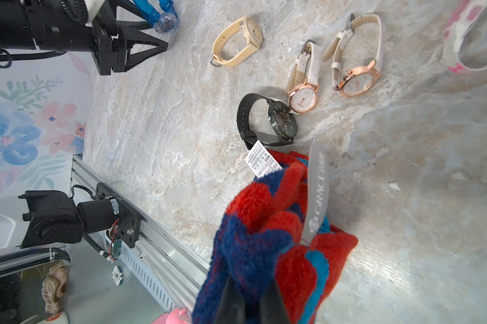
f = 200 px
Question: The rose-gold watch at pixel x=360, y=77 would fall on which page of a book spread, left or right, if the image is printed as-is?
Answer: Right

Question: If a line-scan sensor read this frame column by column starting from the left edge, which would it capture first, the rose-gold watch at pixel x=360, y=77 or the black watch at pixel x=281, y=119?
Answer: The black watch

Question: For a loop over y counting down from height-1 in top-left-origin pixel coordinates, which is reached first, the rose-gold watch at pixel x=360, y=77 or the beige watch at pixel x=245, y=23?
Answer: The rose-gold watch

